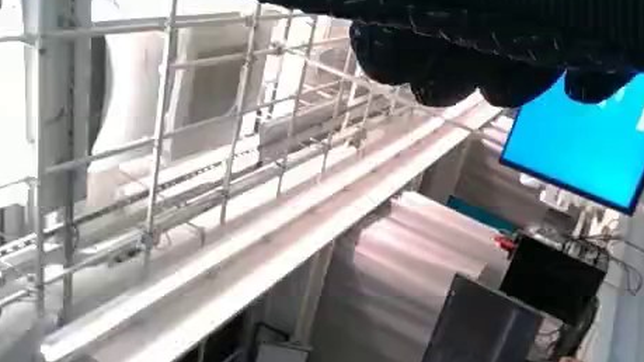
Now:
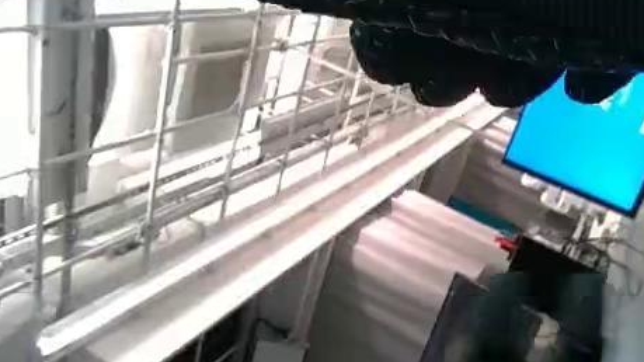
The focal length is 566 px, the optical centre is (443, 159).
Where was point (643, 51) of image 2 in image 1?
on the gripper
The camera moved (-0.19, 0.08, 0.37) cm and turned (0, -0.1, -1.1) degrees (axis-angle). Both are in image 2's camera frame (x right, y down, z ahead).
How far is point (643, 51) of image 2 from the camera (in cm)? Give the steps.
In image 1: it moves with the camera, so can't triangulate
Depth by eye: about 5.8 cm
